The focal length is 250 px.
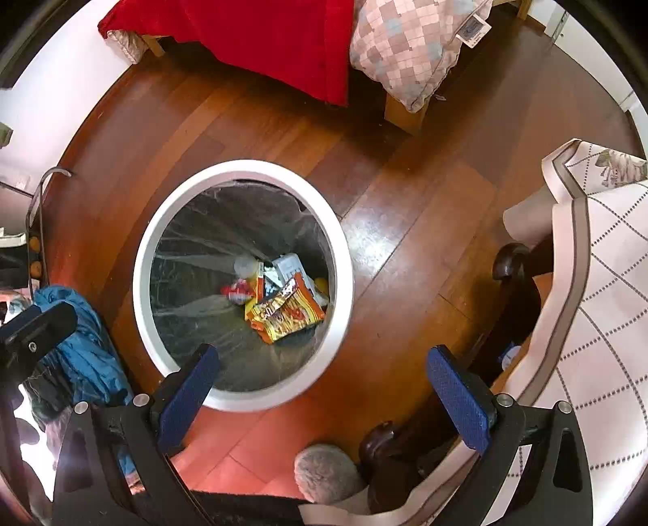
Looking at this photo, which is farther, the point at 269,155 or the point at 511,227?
the point at 269,155

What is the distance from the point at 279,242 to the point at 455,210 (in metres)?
0.359

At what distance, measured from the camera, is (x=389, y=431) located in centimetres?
39.7

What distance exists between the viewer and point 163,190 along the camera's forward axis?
54.0cm

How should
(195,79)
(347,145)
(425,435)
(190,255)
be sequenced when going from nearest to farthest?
(190,255) < (425,435) < (347,145) < (195,79)

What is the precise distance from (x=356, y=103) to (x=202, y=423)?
849 mm

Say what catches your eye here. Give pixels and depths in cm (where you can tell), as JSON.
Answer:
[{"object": "patterned cloth", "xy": [599, 283]}, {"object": "wrapper", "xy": [289, 314], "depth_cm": 36.6}]

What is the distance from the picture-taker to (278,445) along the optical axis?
1.427 ft

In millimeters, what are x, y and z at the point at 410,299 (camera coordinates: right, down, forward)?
(164, 45, 442)

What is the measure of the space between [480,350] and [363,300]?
9.39 inches

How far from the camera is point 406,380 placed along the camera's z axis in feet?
1.396

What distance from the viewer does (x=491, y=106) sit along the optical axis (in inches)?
18.41

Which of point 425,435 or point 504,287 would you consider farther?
point 504,287

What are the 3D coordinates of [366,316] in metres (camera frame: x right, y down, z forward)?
(0.081, 0.076, 0.448)

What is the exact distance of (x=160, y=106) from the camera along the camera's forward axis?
599 millimetres

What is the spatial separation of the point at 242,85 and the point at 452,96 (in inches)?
23.77

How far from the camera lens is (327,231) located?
19.7 cm

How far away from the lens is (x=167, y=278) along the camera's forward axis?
264mm
